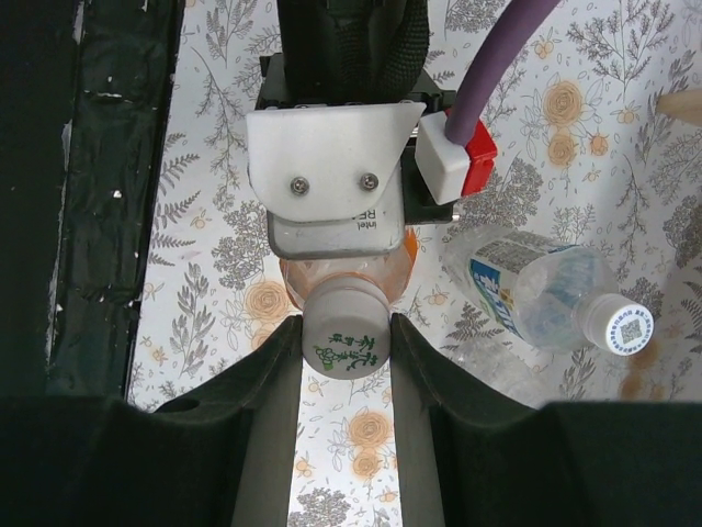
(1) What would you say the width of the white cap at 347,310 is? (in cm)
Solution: 2.7 centimetres.
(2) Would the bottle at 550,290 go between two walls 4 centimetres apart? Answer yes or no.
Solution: No.
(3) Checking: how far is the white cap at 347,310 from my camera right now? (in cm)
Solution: 13.1 centimetres.
